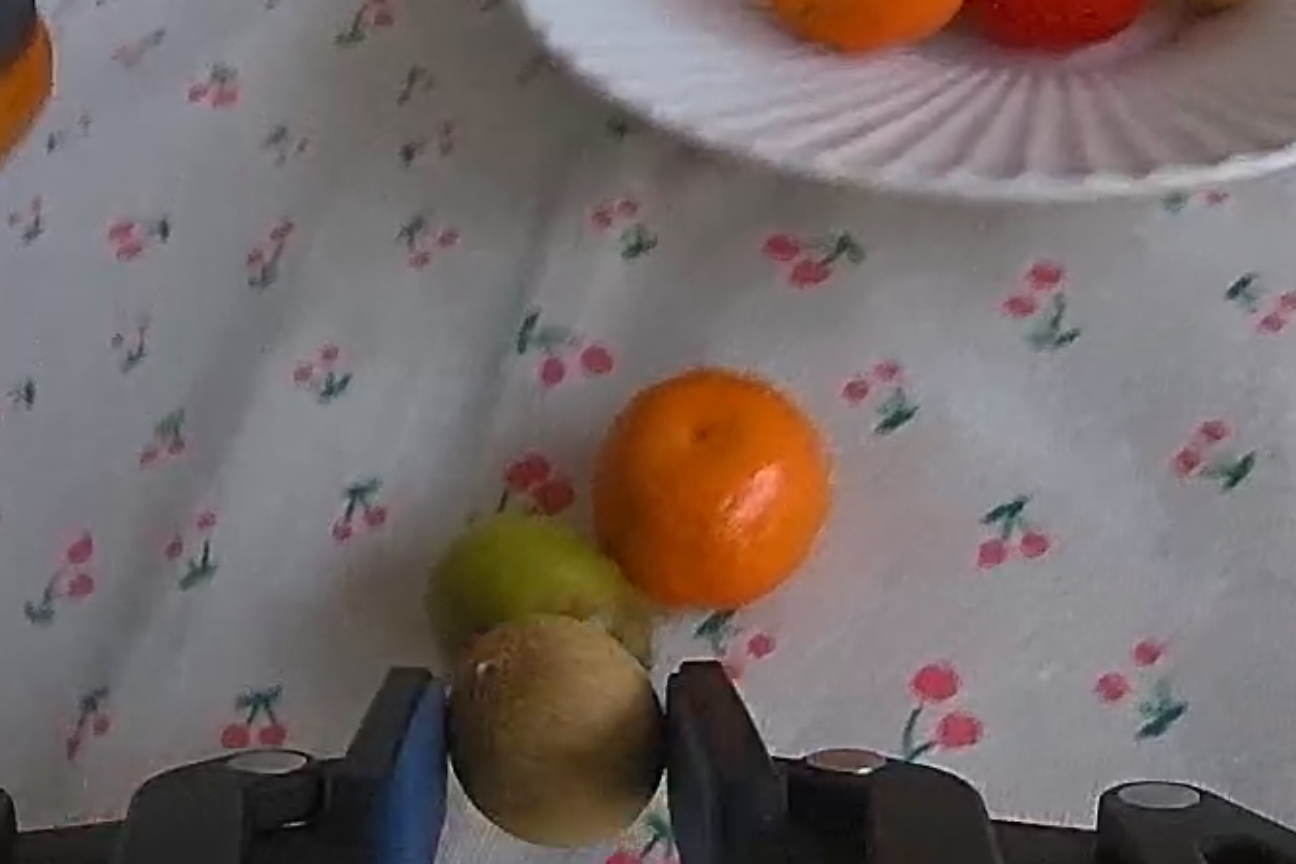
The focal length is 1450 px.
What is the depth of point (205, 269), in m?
0.298
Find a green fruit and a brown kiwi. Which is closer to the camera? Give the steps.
Green fruit: pixel (512, 569), depth ≈ 20.0 cm
Brown kiwi: pixel (554, 753), depth ≈ 12.4 cm
Depths: 12.4 < 20.0
Closer to the camera: brown kiwi
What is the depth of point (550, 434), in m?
0.243
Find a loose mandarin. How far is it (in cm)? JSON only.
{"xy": [708, 488], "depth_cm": 19.9}
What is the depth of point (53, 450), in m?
0.274
